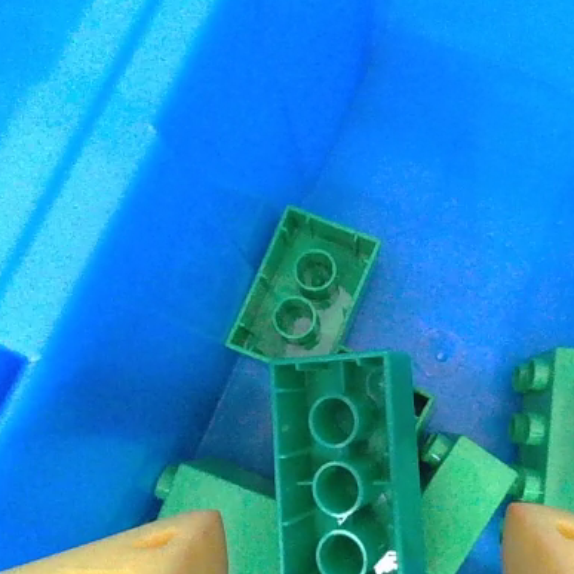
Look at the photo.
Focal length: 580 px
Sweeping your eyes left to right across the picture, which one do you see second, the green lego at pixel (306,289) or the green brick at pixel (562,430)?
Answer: the green brick
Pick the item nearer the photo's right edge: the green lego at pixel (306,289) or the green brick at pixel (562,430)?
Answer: the green brick
